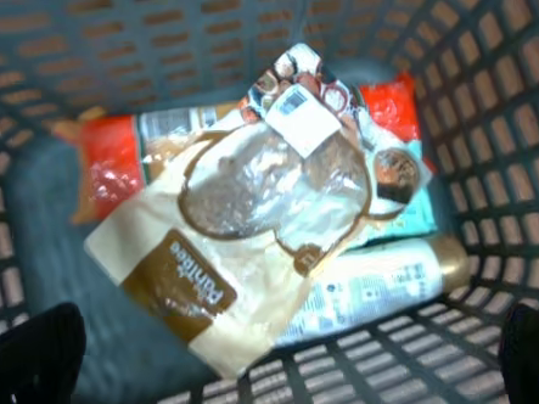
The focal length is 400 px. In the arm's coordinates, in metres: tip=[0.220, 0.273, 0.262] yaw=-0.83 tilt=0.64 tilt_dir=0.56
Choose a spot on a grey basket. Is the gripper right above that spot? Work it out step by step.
Grey basket: pixel (532, 45)
Going straight down, the gripper lands at: (248, 277)
Offset right in the image ~ 0.162 m
Offset up in the image ~ 0.142 m
Image right, in the arm's axes = (cos(yaw), sin(yaw)) = (cos(-0.83), sin(-0.83)) = (0.675, -0.738)
Image up, in the arm's axes = (-sin(yaw), cos(yaw)) = (0.738, 0.675)
Move = offset right * image right + offset up * image up = 0.162 * (0.675, -0.738) + 0.142 * (0.738, 0.675) = (0.214, -0.024) m
Goal = tip + move = (0.220, 0.273) + (0.214, -0.024) = (0.434, 0.249) m
Distance to move = sqrt(0.214**2 + (-0.024)**2) = 0.215 m
Lined up (within 0.02 m)? 0.215 >= 0.02, so no
